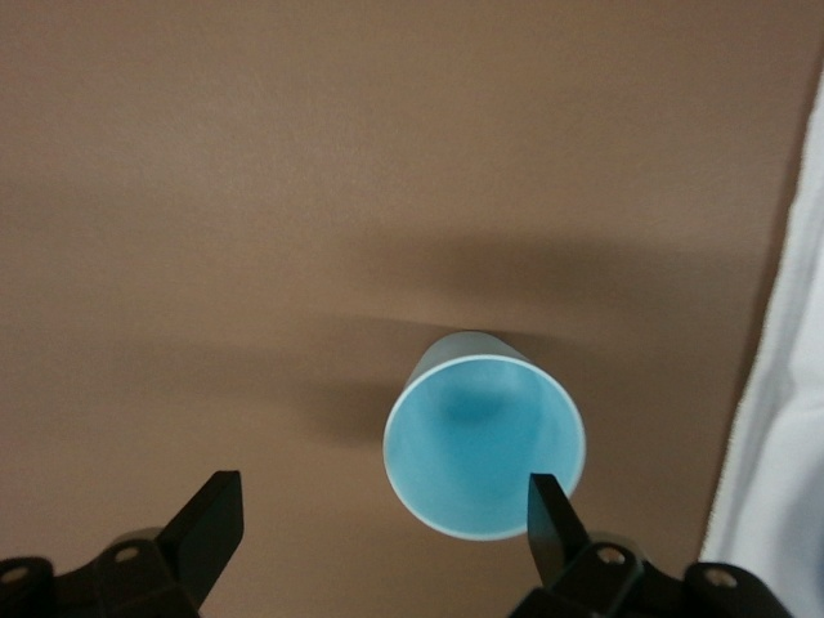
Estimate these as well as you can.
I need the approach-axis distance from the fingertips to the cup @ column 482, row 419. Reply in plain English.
Moving straight along its axis, the tool tip reaches the level of the cup @ column 482, row 419 after 108 millimetres.
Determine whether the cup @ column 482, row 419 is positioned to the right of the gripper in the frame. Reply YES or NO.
YES
